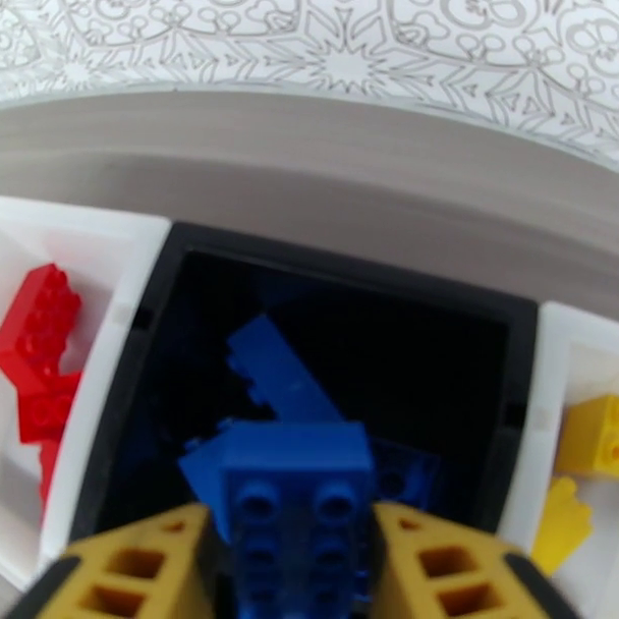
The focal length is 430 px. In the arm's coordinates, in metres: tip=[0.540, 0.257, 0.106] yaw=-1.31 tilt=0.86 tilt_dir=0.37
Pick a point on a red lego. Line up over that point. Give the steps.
Red lego: pixel (29, 344)
Where the gripper would land: (305, 525)
Offset right in the picture ≈ -0.125 m
Offset up in the picture ≈ 0.060 m
Picture right, in the arm's axes = (cos(yaw), sin(yaw)) = (cos(-1.31), sin(-1.31)) = (0.258, -0.966)
Picture up, in the arm's axes = (-sin(yaw), cos(yaw)) = (0.966, 0.258)
Move = offset right × picture right + offset up × picture up = -0.125 × (0.258, -0.966) + 0.060 × (0.966, 0.258) = (0.026, 0.136) m
Target = tip + move = (0.540, 0.257) + (0.026, 0.136) = (0.566, 0.393) m
Length of the move = √(0.026² + 0.136²) = 0.138 m
Already lined up (within 0.02 m)? 0.138 ≥ 0.02, so no
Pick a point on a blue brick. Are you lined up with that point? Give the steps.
Blue brick: pixel (261, 357)
Where the gripper would land: (305, 525)
Offset right in the picture ≈ -0.022 m
Offset up in the picture ≈ 0.057 m
Picture right, in the arm's axes = (cos(yaw), sin(yaw)) = (cos(-1.31), sin(-1.31)) = (0.258, -0.966)
Picture up, in the arm's axes = (-sin(yaw), cos(yaw)) = (0.966, 0.258)
Move = offset right × picture right + offset up × picture up = -0.022 × (0.258, -0.966) + 0.057 × (0.966, 0.258) = (0.049, 0.036) m
Target = tip + move = (0.540, 0.257) + (0.049, 0.036) = (0.589, 0.293) m
Length of the move = √(0.049² + 0.036²) = 0.061 m
Lined up (within 0.02 m)? 0.061 ≥ 0.02, so no
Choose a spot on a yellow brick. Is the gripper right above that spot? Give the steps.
Yellow brick: pixel (606, 437)
Where the gripper would land: (305, 525)
Offset right in the picture ≈ 0.116 m
Offset up in the picture ≈ 0.013 m
Picture right, in the arm's axes = (cos(yaw), sin(yaw)) = (cos(-1.31), sin(-1.31)) = (0.258, -0.966)
Picture up, in the arm's axes = (-sin(yaw), cos(yaw)) = (0.966, 0.258)
Move = offset right × picture right + offset up × picture up = 0.116 × (0.258, -0.966) + 0.013 × (0.966, 0.258) = (0.042, -0.109) m
Target = tip + move = (0.540, 0.257) + (0.042, -0.109) = (0.582, 0.148) m
Length of the move = √(0.042² + (-0.109)²) = 0.117 m
Lined up (within 0.02 m)? 0.117 ≥ 0.02, so no
